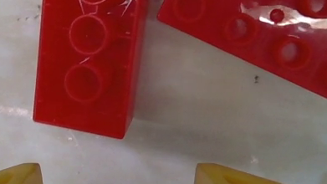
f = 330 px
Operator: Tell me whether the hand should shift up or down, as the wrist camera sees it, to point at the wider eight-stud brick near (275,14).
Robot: up
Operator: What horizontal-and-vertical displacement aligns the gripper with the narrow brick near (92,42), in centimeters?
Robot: left 0.8 centimeters and up 3.1 centimeters
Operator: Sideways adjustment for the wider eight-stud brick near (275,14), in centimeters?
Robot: right 4.5 centimeters
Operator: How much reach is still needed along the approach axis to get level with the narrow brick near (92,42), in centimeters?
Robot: approx. 2.7 centimeters
